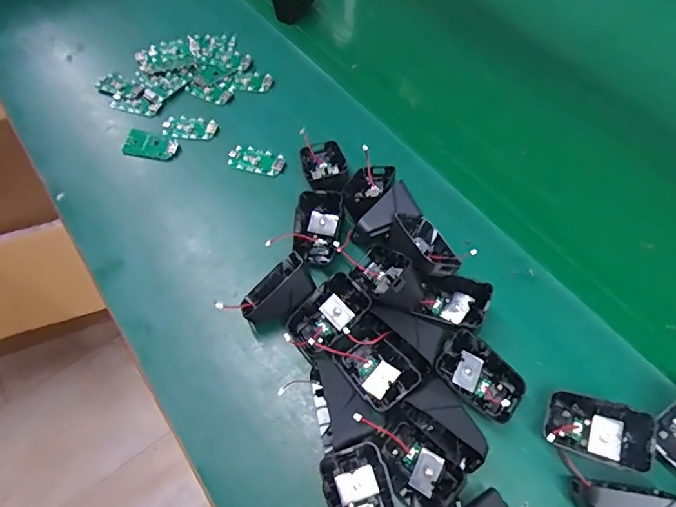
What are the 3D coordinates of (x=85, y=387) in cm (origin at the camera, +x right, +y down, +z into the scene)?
(-64.3, 34.1, 118.2)

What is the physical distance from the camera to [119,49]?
721 millimetres

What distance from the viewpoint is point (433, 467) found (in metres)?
0.333

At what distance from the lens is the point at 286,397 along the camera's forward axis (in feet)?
1.254

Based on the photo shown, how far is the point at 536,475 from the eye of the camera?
1.152 ft

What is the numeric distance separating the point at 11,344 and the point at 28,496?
364 millimetres

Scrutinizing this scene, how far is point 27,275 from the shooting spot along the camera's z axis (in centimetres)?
86.1

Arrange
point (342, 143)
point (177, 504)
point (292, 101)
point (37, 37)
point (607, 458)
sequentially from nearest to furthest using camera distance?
1. point (607, 458)
2. point (342, 143)
3. point (292, 101)
4. point (37, 37)
5. point (177, 504)

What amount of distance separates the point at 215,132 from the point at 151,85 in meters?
0.129

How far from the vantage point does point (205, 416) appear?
0.378m

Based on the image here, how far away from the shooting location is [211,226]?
464 millimetres

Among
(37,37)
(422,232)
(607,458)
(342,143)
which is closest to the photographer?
(607,458)

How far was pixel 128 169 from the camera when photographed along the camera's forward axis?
52.9cm

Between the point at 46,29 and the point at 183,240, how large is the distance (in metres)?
0.464

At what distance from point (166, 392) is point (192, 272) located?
0.116 m

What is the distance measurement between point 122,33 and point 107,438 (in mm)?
924

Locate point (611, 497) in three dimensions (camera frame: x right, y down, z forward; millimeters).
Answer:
(183, 163, 310)

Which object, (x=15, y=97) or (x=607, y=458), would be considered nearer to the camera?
(x=607, y=458)

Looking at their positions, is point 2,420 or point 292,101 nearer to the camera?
point 292,101

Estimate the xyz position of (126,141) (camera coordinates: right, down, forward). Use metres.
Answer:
(-0.248, -0.131, 0.544)

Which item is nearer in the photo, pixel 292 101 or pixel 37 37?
pixel 292 101

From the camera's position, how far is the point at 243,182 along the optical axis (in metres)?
0.504

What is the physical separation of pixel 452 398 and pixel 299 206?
224 mm
